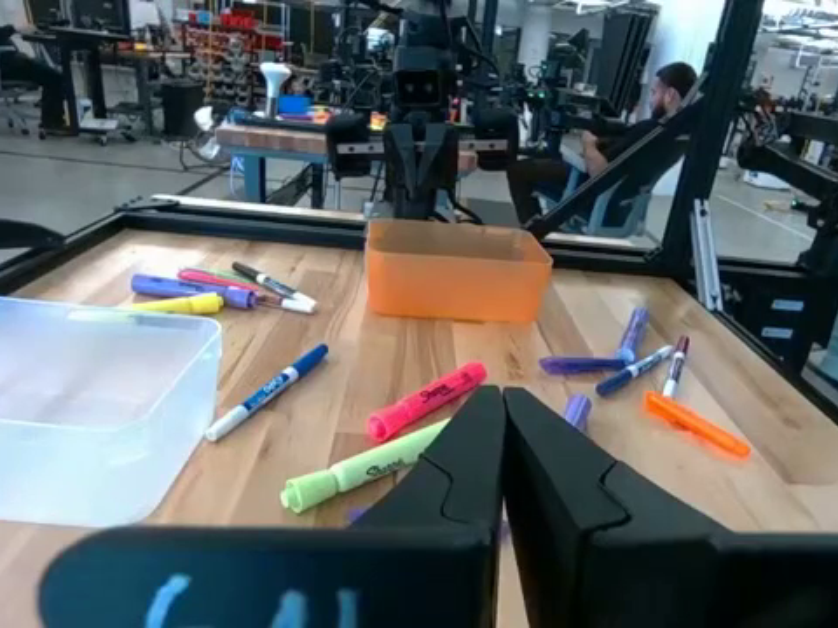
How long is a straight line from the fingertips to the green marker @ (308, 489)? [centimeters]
23.5 cm
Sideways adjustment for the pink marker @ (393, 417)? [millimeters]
54 mm left
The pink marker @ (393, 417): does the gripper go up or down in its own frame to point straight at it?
down
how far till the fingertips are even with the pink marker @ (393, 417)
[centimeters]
23.8 cm
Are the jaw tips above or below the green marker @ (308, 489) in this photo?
above
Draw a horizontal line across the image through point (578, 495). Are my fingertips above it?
yes
